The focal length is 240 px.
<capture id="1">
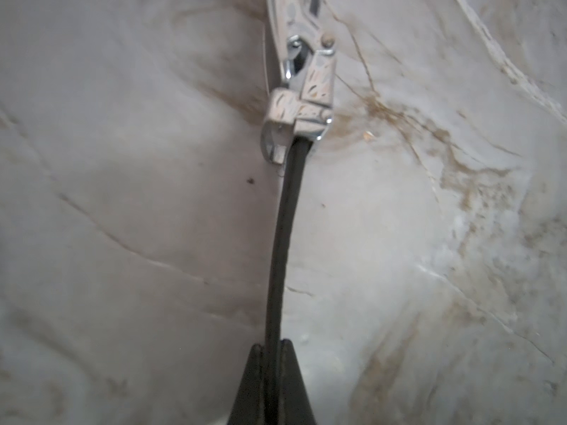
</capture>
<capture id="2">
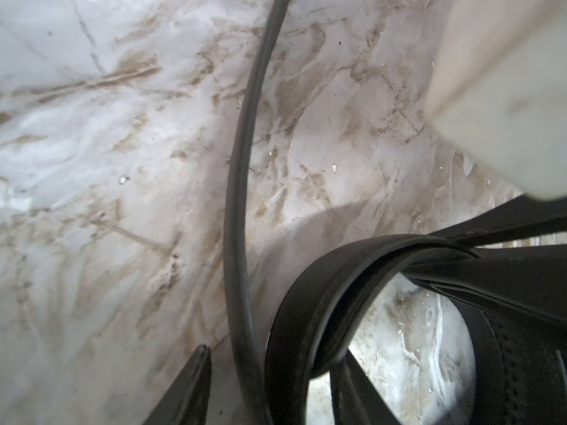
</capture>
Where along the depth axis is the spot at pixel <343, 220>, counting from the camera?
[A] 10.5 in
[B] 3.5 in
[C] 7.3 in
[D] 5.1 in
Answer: [D] 5.1 in
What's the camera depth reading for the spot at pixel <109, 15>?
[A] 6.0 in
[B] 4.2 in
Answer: [B] 4.2 in
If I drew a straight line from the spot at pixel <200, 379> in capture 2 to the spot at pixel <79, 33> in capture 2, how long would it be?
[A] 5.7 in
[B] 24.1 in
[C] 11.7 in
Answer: [A] 5.7 in
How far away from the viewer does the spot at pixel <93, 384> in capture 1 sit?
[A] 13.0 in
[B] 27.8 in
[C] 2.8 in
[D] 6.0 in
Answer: [C] 2.8 in
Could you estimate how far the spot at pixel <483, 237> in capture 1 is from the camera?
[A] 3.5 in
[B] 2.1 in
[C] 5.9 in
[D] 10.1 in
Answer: [C] 5.9 in
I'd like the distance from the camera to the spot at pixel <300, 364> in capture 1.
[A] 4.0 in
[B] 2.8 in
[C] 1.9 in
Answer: [A] 4.0 in
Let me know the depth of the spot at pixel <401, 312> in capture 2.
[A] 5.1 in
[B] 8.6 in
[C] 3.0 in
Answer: [A] 5.1 in
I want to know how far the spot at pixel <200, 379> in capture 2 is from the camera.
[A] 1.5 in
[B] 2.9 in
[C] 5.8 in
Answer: [B] 2.9 in
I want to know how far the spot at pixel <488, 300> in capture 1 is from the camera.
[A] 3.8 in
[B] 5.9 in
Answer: [B] 5.9 in
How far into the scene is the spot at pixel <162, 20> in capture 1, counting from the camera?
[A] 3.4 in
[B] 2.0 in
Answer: [A] 3.4 in
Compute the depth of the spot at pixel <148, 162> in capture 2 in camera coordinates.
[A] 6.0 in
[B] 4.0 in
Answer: [B] 4.0 in
